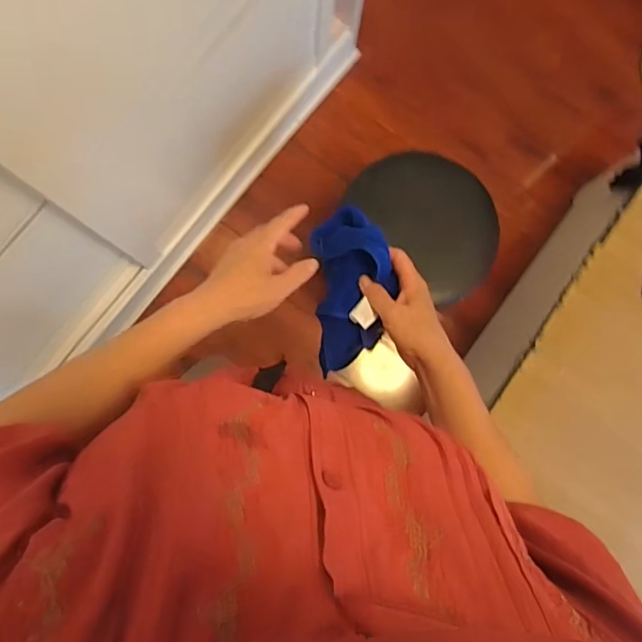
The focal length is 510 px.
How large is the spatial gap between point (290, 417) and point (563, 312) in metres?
0.816

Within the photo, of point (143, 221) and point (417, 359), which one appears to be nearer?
point (417, 359)

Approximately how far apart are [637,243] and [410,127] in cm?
71.8

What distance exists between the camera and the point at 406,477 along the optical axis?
1.075 feet

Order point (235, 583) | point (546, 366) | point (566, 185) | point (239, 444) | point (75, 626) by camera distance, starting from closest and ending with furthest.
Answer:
point (75, 626) < point (235, 583) < point (239, 444) < point (546, 366) < point (566, 185)

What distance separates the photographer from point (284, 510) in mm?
278

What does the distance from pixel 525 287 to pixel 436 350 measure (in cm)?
82.9

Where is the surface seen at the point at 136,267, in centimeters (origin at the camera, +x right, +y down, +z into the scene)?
(-45.7, -13.3, 127.1)

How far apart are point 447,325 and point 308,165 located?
0.603 metres

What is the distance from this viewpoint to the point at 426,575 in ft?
0.904

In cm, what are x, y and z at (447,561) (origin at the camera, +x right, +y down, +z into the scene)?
(7.0, 13.4, 28.5)

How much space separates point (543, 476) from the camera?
1.032 metres

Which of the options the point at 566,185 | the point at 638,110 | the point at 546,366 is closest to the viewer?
the point at 546,366

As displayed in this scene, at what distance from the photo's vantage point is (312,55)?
125.4 centimetres

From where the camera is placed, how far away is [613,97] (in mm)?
1675

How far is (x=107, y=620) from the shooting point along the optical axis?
20.4 centimetres

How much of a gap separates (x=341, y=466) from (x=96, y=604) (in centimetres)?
15.4

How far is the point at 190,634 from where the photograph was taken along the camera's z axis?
0.675 feet

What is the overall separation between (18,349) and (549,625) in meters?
1.095

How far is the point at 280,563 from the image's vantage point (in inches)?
9.82

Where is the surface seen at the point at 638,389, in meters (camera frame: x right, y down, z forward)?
(0.630, 0.135, 1.018)

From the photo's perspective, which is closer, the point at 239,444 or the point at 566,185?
the point at 239,444

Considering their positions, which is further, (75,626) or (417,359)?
(417,359)
